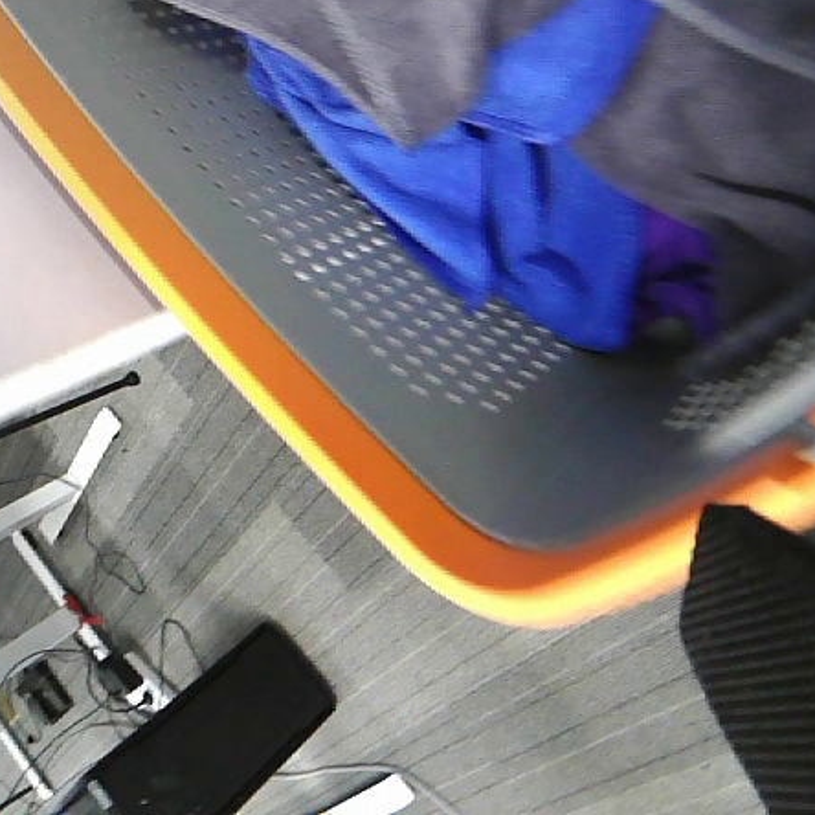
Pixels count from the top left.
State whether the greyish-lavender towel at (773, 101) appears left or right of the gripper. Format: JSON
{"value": "right"}
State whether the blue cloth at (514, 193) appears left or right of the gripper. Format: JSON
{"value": "right"}
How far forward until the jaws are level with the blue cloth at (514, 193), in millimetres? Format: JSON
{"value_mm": 268}
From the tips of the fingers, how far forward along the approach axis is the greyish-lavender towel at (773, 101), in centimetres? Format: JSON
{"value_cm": 20.6}
